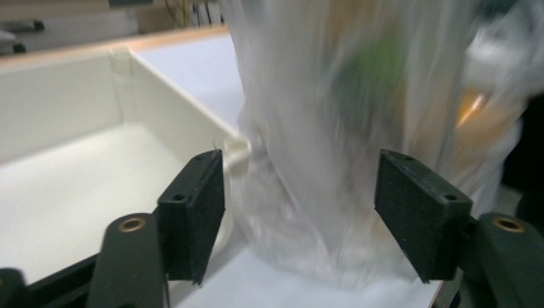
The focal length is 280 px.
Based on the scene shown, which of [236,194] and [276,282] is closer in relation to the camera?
[276,282]

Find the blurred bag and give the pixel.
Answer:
(334, 128)

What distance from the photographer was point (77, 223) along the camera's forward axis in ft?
0.711

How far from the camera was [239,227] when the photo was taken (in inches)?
9.28

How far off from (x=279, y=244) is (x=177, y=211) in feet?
0.563

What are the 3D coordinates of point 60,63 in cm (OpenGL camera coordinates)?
(-18.8, 8.0, -24.5)

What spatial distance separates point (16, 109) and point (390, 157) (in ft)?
0.982

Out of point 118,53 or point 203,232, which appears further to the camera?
point 118,53

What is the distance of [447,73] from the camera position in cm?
12.3

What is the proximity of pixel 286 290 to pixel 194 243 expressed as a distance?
0.156 metres

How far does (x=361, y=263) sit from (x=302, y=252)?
0.046 metres

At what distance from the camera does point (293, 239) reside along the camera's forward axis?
9.19 inches

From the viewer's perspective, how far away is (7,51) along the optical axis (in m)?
1.424

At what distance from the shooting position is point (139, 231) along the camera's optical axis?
0.206 feet

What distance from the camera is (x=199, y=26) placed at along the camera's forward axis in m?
1.739

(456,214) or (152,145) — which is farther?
(152,145)

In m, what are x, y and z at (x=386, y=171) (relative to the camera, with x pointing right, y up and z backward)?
(0.039, -0.006, -0.096)

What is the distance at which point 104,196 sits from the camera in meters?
0.238
